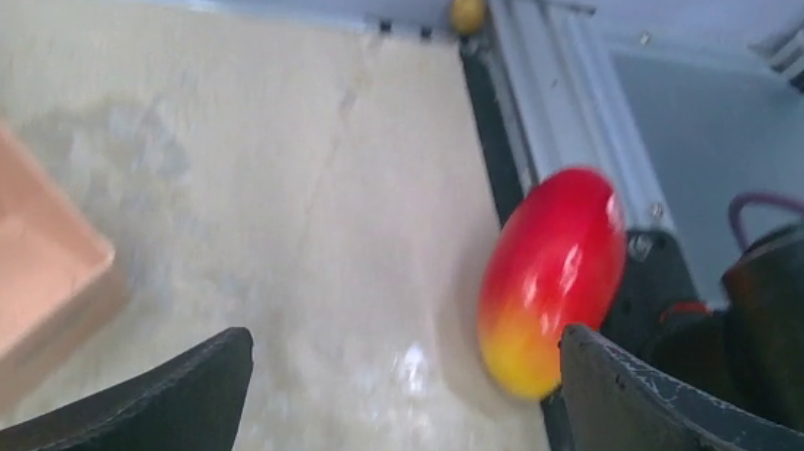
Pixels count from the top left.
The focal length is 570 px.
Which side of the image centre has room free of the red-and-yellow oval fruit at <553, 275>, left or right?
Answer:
left
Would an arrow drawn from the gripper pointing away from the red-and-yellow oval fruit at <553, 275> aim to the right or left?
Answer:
left
